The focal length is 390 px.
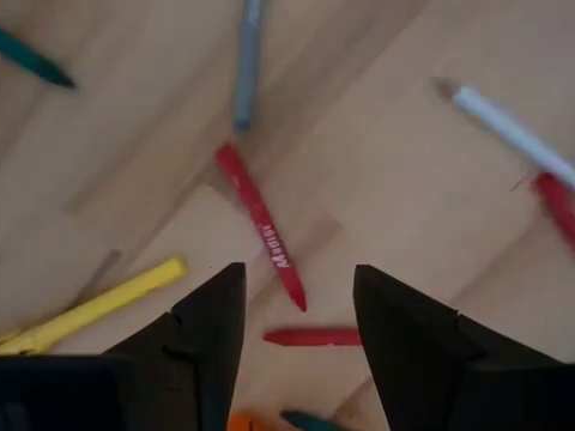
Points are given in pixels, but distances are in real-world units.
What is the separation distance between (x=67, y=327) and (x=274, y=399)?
0.111 meters

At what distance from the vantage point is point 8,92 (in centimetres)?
15.2

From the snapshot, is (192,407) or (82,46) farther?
(82,46)

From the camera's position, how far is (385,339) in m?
0.086

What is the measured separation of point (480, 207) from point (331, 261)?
3.02 inches

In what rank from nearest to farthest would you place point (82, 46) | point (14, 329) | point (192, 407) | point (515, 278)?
point (192, 407), point (82, 46), point (14, 329), point (515, 278)

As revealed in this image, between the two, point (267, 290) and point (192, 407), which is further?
point (267, 290)

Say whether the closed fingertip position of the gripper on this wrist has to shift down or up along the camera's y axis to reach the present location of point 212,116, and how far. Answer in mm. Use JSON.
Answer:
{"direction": "up", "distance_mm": 62}

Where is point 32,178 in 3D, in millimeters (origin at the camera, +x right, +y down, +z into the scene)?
(-110, -16, 162)

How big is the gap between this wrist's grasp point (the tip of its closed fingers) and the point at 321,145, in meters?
0.082

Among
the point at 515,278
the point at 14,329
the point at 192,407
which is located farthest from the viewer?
the point at 515,278

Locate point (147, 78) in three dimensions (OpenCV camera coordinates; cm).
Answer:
(-5.7, -5.6, 15.7)

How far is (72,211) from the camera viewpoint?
0.550 feet

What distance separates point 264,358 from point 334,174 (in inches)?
3.96

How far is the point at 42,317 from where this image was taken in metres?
0.179

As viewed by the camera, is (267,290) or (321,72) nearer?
(321,72)

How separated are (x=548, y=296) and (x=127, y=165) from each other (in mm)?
221

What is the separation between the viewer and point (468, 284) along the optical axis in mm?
201

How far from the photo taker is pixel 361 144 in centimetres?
17.5

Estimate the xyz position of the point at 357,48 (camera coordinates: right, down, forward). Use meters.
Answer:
(0.029, -0.070, 0.164)

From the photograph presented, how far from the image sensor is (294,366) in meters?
0.202

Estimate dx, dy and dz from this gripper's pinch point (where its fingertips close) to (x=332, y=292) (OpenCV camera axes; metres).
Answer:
(0.016, 0.018, 0.083)

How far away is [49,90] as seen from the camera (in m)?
0.153

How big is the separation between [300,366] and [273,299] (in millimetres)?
42

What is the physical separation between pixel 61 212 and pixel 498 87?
20.2 cm

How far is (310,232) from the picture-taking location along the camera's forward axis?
183mm

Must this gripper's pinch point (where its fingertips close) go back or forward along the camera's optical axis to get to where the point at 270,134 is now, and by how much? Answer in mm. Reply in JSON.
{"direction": "forward", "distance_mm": 59}
